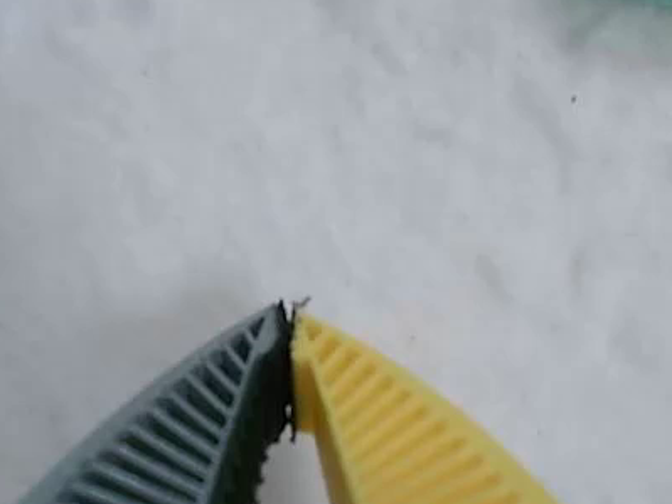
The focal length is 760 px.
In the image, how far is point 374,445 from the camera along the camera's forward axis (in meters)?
0.101

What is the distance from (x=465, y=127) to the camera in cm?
14.3

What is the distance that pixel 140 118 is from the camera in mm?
158

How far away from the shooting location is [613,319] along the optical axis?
0.134m

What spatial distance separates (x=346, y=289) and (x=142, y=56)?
6.6 centimetres

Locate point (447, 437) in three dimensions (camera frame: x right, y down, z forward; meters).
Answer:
(0.015, 0.024, 0.101)

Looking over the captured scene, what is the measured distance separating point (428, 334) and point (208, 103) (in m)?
0.065

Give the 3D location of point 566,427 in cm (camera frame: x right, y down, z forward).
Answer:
(4.0, 3.0, 13.5)

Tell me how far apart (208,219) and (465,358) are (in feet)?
0.188

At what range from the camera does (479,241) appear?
14.1 cm

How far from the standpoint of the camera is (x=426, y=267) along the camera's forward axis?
0.467 ft

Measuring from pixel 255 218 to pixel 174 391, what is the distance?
1.97 inches

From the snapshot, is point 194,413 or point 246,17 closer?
point 194,413

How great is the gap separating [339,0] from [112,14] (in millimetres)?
50

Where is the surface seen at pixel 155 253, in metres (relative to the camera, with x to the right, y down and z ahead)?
(-0.037, 0.000, 0.155)

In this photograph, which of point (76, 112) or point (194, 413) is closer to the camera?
point (194, 413)

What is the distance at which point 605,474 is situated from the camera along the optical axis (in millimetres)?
133

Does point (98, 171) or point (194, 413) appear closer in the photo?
point (194, 413)

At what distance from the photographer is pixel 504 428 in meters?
0.137

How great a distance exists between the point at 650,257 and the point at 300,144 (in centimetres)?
6.8

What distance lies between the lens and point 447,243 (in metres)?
0.142
